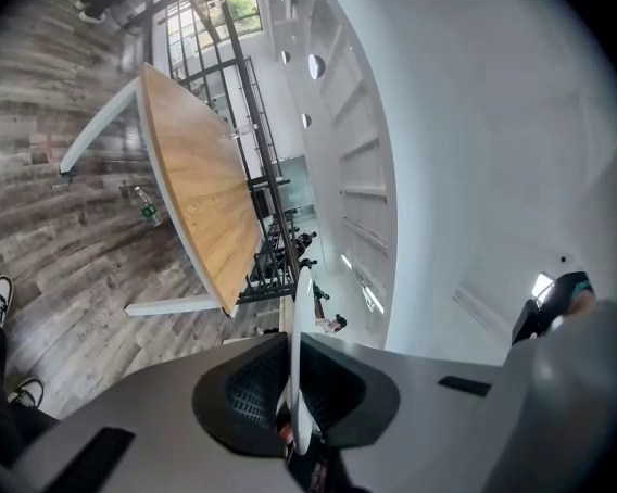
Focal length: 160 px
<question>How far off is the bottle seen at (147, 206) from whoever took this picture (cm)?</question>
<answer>~84.0 centimeters</answer>
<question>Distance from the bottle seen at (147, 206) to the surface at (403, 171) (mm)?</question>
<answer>~2214 millimeters</answer>
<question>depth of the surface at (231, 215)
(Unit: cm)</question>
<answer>~81.6 centimeters</answer>
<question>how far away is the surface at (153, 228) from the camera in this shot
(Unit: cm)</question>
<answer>~93.0 centimeters</answer>
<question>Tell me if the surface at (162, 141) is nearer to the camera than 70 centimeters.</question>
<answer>yes</answer>
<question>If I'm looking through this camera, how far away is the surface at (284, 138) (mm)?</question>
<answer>~5414 millimeters</answer>
